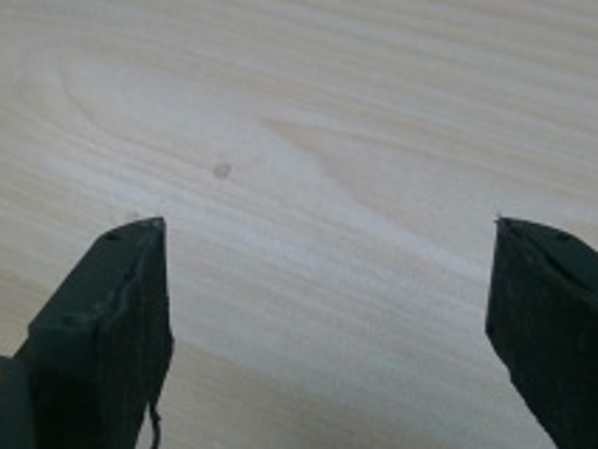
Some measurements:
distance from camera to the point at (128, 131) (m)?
0.177 m
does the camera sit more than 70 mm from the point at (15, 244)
yes
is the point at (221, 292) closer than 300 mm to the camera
yes
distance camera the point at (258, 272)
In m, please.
0.156 m
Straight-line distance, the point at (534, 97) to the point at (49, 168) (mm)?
144 mm
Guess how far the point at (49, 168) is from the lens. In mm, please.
169 mm
